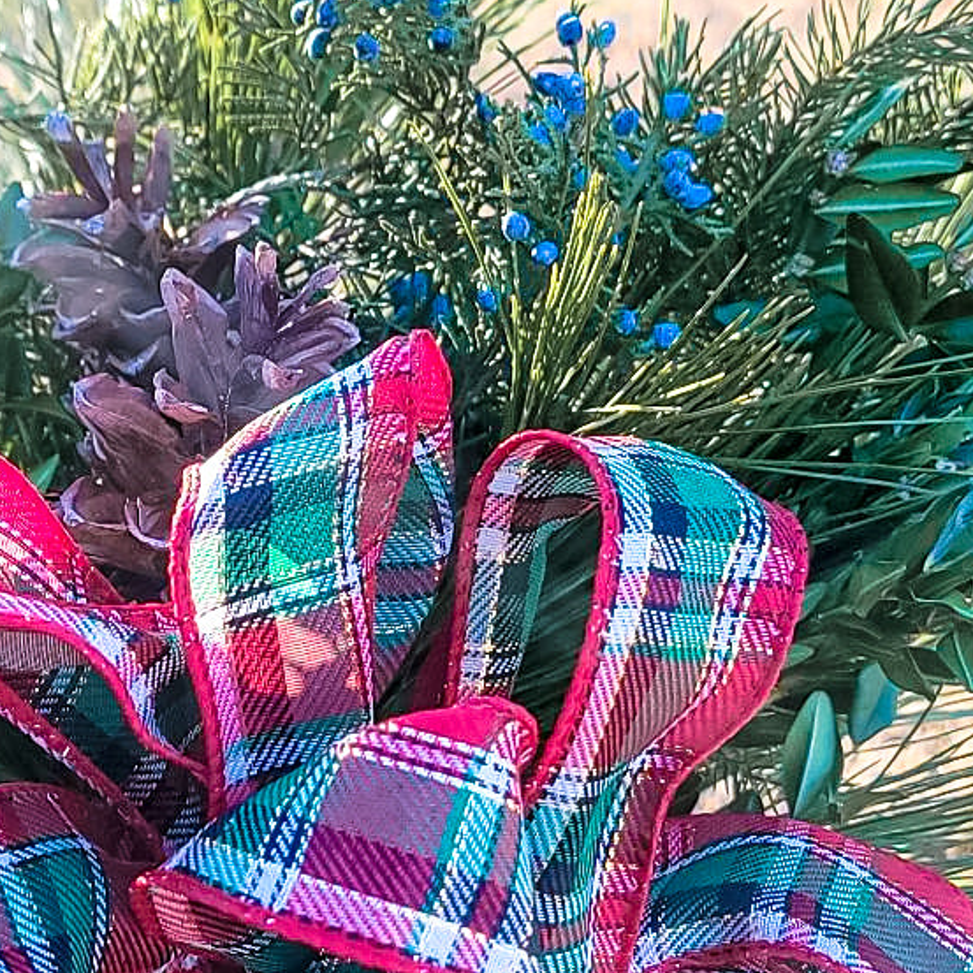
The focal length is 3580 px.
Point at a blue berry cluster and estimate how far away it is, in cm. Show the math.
Location: (590, 153)
Edge pixels: (576, 4), (618, 333)
Span in pixels = sqrt((618 - 576)^2 + (333 - 4)^2) = 332 px
Real span: about 8.8 cm
Depth = focal length * real span / span in pixels = 3580 * 8.8 / 332 = 94.9 cm
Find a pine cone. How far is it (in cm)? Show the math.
Location: (194, 403)
Edge pixels: (78, 539), (321, 268)
Span in pixels = sqrt((321 - 78)^2 + (539 - 268)^2) = 364 px
Real span: about 9.3 cm
Depth = focal length * real span / span in pixels = 3580 * 9.3 / 364 = 91.5 cm
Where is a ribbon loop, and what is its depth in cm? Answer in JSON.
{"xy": [621, 688], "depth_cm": 86.8}
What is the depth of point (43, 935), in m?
0.87
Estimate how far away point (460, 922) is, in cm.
81.2
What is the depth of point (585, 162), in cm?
94.3
